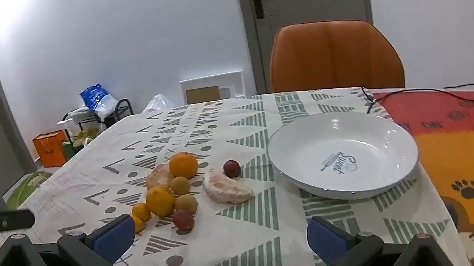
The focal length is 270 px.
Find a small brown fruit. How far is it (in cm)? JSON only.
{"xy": [186, 202], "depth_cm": 31.7}
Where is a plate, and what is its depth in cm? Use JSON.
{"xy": [337, 154], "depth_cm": 35.9}
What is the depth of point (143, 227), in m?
0.310
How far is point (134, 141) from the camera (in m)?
0.566
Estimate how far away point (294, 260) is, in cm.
23.1
